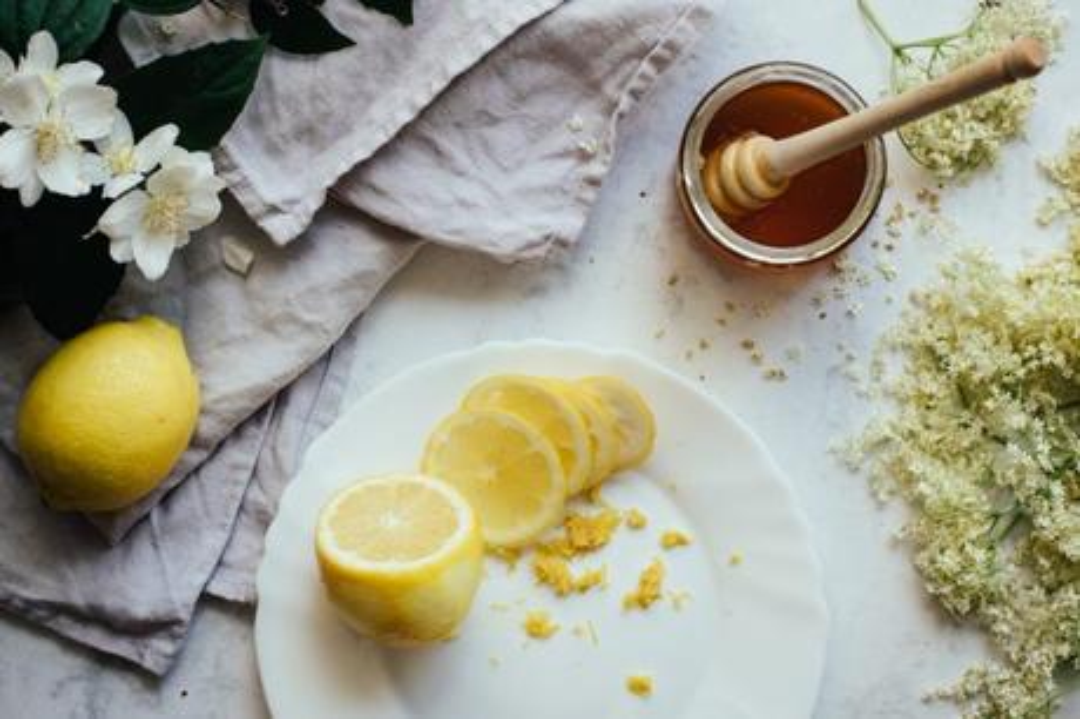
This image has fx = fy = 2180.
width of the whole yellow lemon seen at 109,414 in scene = 2.4 inches
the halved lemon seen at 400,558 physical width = 2.4 inches
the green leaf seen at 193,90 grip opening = 1.4 inches
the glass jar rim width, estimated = 3.1 inches
